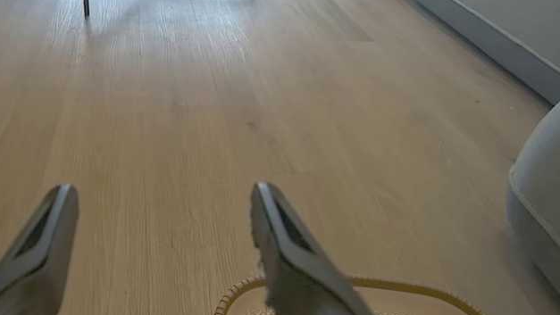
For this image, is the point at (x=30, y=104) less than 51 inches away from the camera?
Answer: Yes.
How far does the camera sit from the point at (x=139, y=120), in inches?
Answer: 36.2 inches.
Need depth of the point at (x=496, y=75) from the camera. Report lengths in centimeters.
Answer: 136.8 centimeters.
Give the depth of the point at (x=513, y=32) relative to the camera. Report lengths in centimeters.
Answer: 129.9 centimeters.
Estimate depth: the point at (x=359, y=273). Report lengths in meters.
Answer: 0.725 meters.
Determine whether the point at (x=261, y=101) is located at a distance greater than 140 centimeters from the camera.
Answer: No.
